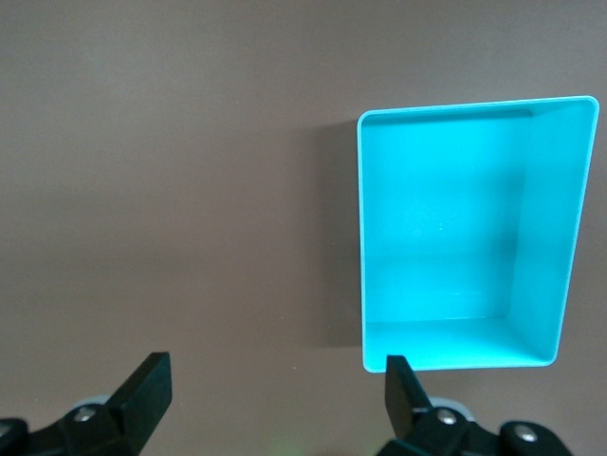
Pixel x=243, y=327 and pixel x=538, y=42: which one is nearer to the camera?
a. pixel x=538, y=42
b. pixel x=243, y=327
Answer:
a. pixel x=538, y=42
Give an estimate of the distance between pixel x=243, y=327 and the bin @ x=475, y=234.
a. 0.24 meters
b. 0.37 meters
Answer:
b. 0.37 meters
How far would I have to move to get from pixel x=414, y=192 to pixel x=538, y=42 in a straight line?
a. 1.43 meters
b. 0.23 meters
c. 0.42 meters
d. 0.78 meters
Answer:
b. 0.23 meters
